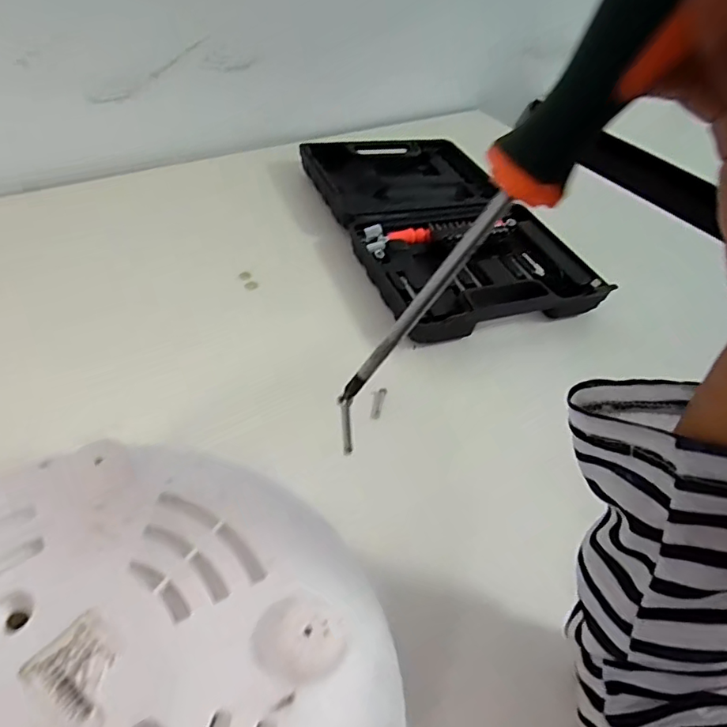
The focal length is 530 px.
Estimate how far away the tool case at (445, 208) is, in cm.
57.0
